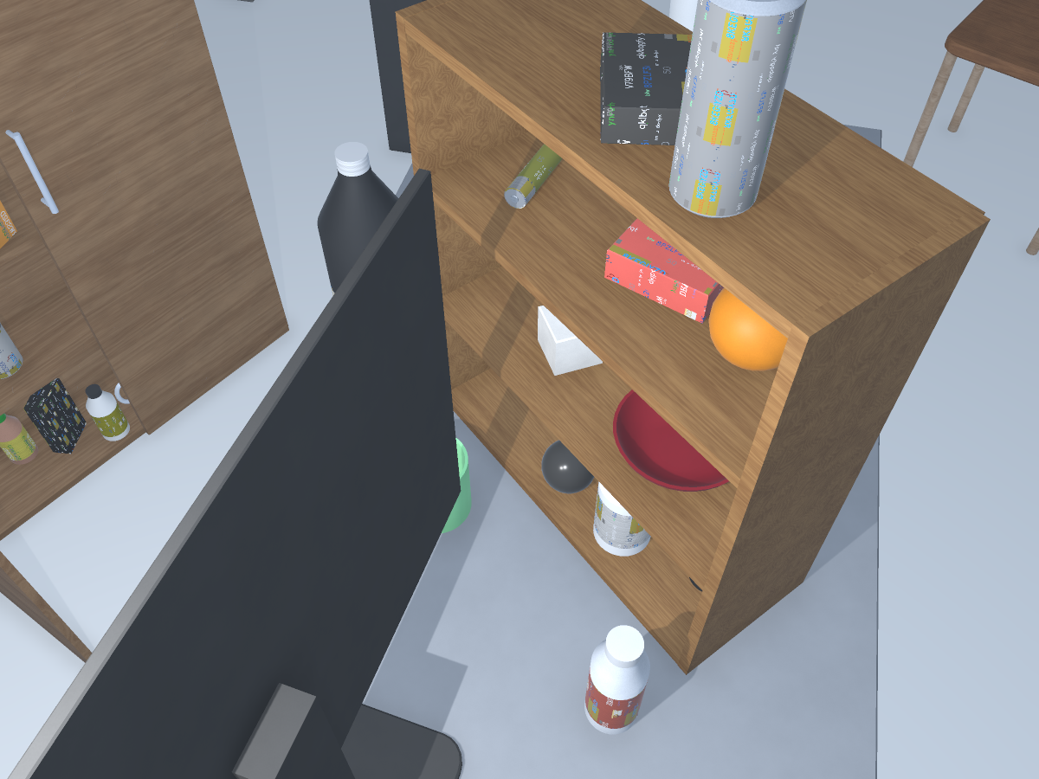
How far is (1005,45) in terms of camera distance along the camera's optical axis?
219.7cm

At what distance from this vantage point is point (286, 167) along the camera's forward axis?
2642mm

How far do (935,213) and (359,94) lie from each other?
2574mm

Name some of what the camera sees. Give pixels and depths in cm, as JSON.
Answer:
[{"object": "battery", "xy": [532, 177], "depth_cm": 77.3}, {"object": "box", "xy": [642, 86], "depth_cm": 58.1}]

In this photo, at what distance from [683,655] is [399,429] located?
0.362m

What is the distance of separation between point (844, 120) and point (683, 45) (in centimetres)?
241.1

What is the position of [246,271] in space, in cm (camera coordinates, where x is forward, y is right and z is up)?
(201.9, -60.1, 26.0)

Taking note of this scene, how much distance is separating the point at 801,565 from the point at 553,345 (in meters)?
0.306

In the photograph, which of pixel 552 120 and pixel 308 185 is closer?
pixel 552 120

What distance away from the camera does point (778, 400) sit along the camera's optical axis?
1.741 ft

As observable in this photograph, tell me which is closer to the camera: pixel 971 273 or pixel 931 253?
pixel 931 253

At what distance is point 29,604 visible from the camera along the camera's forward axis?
1.530 m

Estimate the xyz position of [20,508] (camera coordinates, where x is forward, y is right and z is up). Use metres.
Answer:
(1.907, -1.038, -0.248)

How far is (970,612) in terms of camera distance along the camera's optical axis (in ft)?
5.825

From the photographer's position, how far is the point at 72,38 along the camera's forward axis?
145.1cm

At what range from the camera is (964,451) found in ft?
6.606

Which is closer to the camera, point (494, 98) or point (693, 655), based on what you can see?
point (494, 98)

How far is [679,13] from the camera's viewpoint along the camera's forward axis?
78.1 centimetres
